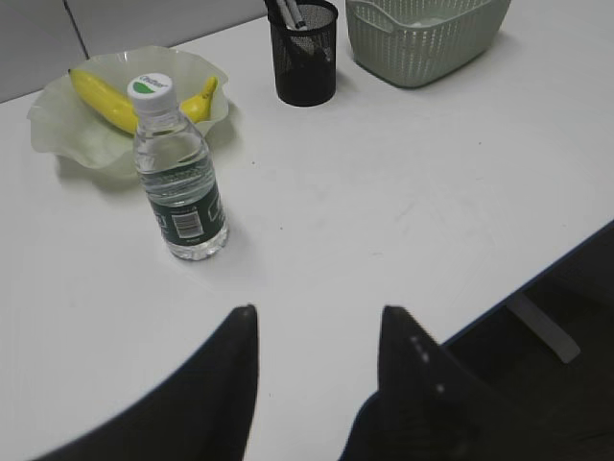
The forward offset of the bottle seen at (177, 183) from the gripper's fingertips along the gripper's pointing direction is 24.7 centimeters.
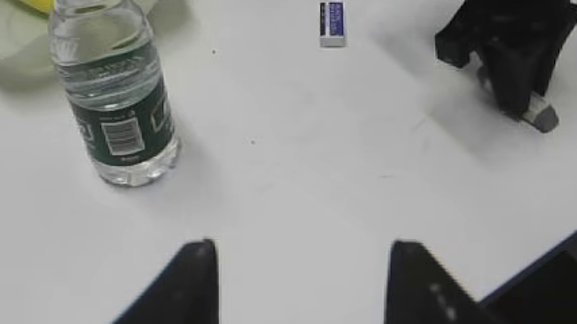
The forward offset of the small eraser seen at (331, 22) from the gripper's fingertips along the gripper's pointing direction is 42.8 centimeters.
